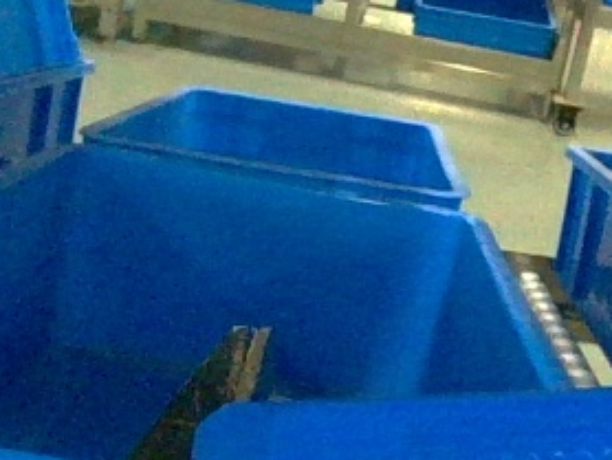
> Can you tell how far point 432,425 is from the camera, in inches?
2.6 inches
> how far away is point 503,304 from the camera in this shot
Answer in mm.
489 millimeters
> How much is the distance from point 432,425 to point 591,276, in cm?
91.1 centimeters
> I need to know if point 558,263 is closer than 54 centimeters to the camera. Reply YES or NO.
NO
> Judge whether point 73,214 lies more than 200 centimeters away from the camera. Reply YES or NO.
NO
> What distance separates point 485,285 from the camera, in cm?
53.9 centimeters
